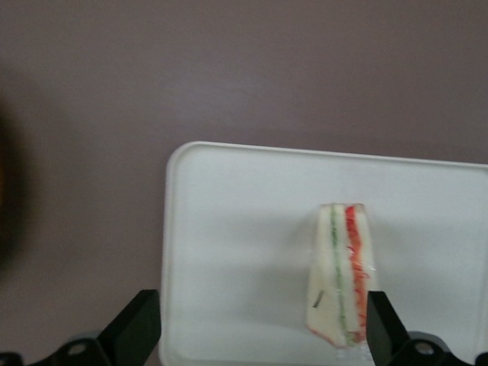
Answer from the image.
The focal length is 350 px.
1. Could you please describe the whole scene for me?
A white tray with rounded corners sits on a plain grey-brown surface, holding a pale wedge with red and green layers that looks like a wrapped sandwich. Two black gripper fingers reach in from the bottom of the view. Part of a dark, blurry object shows at the left edge.
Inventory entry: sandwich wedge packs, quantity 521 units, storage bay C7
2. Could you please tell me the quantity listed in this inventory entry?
521 units
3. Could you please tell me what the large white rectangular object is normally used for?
Holding or carrying items
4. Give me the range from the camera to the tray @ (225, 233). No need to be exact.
0.38 m.
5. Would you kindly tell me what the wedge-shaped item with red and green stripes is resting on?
The white tray
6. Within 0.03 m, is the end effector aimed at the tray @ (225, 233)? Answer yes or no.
No.
